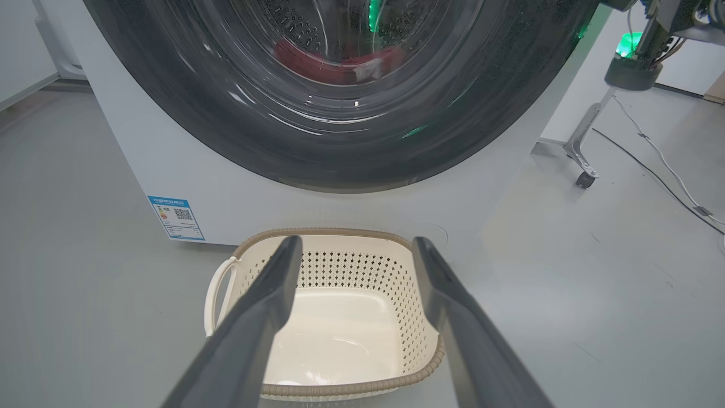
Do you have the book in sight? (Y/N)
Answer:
N
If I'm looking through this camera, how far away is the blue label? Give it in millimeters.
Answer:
458 mm
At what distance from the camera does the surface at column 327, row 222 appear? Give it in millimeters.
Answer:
463 mm
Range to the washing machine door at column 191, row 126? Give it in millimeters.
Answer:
314 mm
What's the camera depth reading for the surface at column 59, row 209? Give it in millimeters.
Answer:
521 mm
